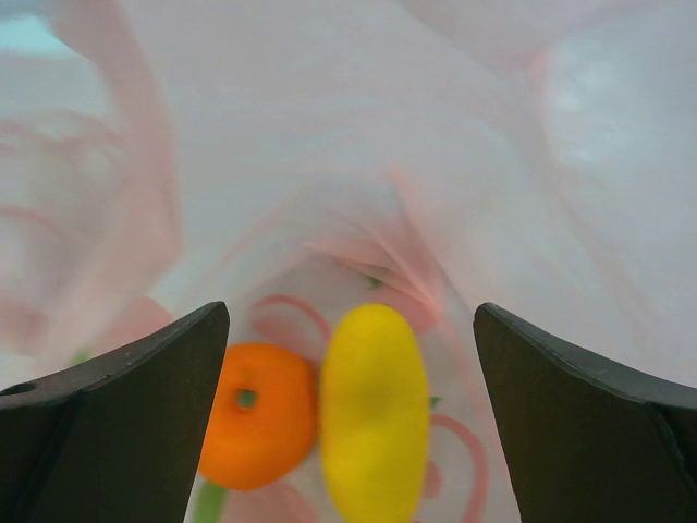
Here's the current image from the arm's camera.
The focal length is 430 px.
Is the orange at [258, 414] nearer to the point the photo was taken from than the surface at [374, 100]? yep
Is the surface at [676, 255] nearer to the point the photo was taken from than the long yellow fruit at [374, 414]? nope
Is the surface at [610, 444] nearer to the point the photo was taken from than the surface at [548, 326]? yep
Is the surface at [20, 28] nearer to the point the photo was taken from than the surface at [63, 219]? nope
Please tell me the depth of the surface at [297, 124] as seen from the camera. 330 mm
